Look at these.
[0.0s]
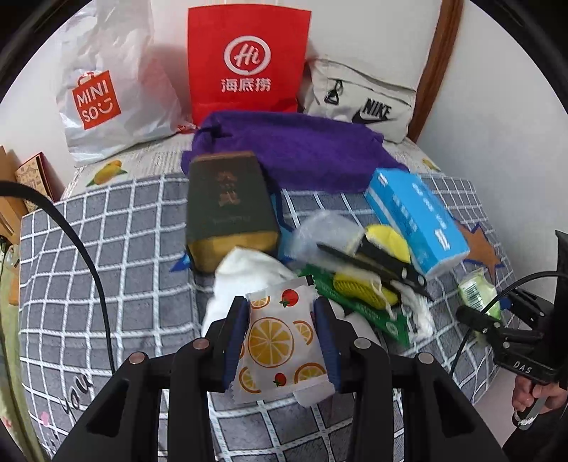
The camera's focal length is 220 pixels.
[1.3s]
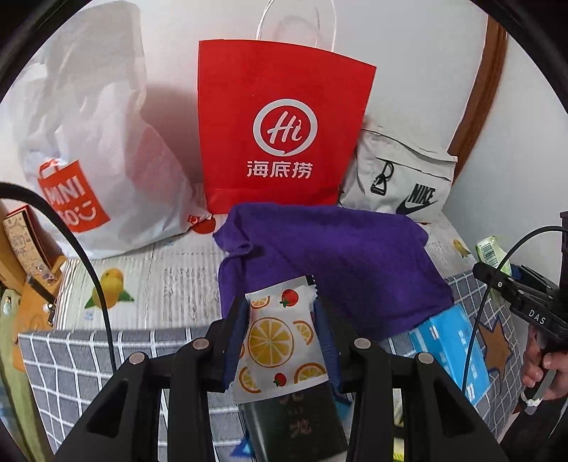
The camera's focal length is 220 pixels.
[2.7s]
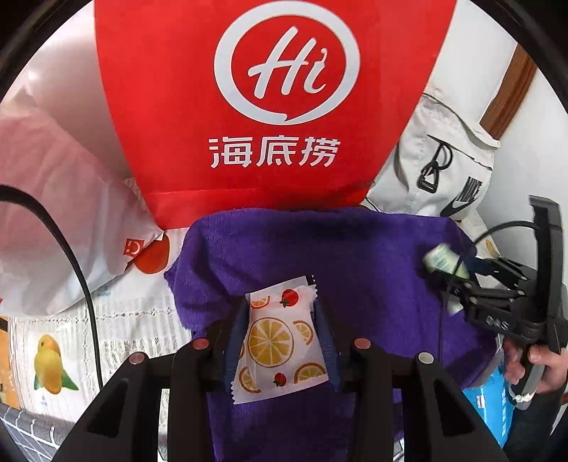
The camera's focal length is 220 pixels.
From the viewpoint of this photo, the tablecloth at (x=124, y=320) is 14.8 centimetres away.
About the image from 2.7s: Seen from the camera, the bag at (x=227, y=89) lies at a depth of 9.7 centimetres.
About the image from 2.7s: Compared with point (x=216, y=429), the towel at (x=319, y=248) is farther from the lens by 10.9 centimetres.
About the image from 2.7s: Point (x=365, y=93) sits 11.1 centimetres from the camera.
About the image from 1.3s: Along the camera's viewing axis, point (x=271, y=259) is 29.4 centimetres out.
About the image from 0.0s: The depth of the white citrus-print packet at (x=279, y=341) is 10.2 centimetres.
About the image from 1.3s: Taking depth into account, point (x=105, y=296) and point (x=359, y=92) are 44.2 centimetres apart.
